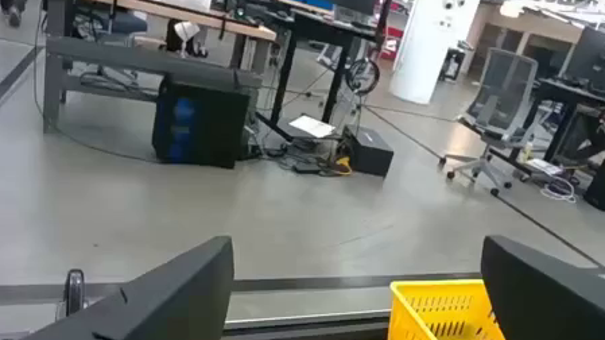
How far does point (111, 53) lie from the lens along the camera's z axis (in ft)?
7.471

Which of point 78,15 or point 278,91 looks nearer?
point 78,15

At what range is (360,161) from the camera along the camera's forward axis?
292.6 cm

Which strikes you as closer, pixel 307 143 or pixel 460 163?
pixel 307 143

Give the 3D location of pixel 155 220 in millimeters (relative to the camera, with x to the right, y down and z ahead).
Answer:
(-635, 220, 1918)

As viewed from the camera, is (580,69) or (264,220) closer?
(264,220)

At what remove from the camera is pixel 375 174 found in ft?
9.830

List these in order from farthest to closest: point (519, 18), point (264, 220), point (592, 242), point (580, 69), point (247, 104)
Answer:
point (519, 18) > point (580, 69) > point (592, 242) > point (247, 104) > point (264, 220)

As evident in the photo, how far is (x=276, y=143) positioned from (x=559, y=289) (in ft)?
9.331

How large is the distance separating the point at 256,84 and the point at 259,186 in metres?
0.576

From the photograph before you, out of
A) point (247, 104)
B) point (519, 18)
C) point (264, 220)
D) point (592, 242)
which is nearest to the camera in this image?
point (264, 220)

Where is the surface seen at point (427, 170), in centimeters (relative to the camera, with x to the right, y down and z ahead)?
(97.3, 0.6, 334.8)

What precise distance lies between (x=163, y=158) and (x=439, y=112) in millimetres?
3429

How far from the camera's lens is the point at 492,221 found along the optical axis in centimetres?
272.5

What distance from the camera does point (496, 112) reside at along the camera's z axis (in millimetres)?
3194

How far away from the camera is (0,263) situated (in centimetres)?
147.5

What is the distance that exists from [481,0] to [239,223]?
445.4 cm

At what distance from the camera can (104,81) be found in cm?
270.2

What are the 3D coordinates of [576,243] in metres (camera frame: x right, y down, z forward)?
(1.759, 0.473, 2.708)

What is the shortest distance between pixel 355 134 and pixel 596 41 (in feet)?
7.002

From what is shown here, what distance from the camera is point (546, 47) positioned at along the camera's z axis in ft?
16.016

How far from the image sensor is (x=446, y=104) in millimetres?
5073

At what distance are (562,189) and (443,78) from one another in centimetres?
225.4
